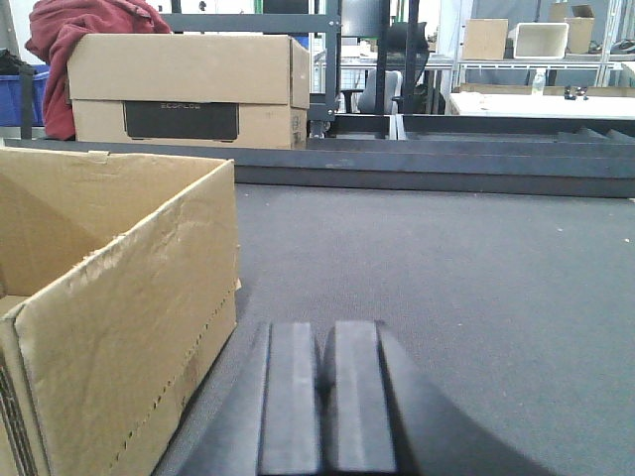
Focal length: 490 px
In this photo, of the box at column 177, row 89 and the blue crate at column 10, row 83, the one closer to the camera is the box.
